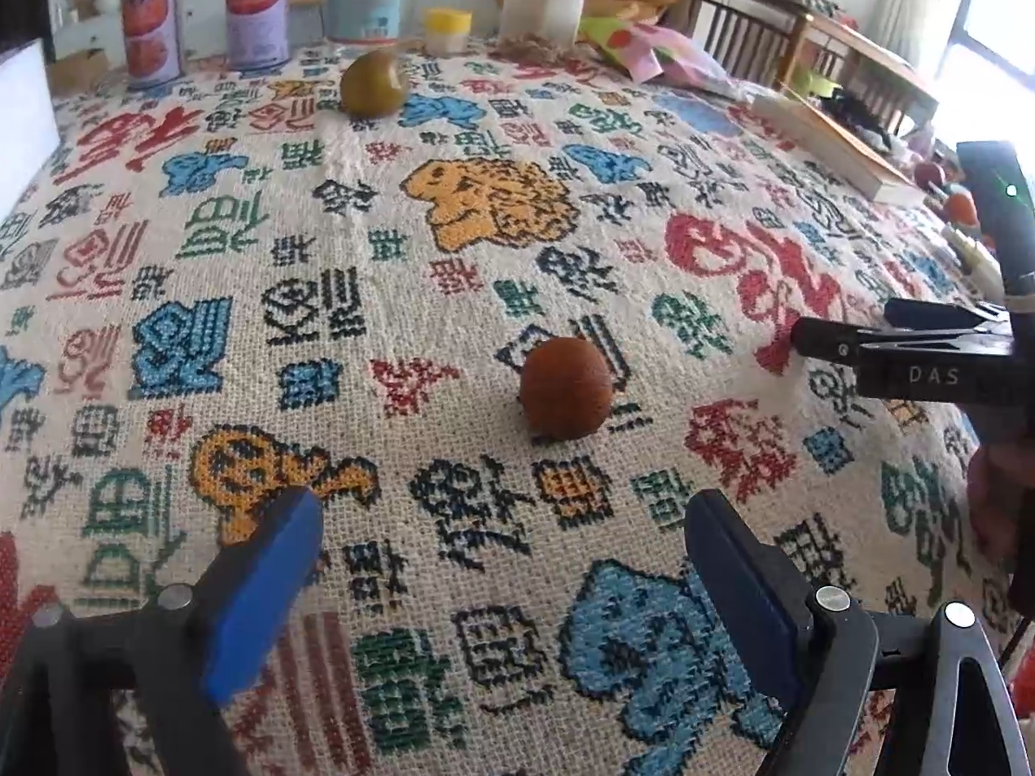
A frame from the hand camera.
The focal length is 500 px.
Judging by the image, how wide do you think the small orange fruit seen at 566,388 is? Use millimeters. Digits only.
28
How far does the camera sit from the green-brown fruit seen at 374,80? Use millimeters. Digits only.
282
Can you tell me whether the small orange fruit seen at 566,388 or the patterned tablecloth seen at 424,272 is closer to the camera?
small orange fruit
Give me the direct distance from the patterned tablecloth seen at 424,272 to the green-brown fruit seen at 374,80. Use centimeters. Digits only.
17.0
